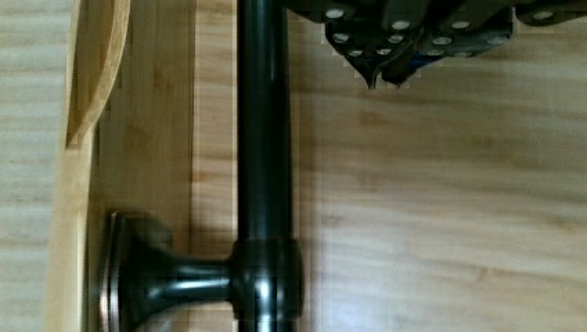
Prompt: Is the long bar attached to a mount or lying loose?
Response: Attached to a mount

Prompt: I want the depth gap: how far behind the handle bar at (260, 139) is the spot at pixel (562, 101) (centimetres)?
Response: 4.9 centimeters.

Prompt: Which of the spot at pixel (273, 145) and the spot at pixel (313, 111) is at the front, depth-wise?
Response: The spot at pixel (273, 145).

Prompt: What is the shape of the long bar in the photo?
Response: The long bar is a straight cylinder.

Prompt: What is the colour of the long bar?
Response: Black

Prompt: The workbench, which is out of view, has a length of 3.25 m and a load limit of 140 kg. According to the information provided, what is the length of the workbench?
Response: The length of the workbench is 3.25 m.

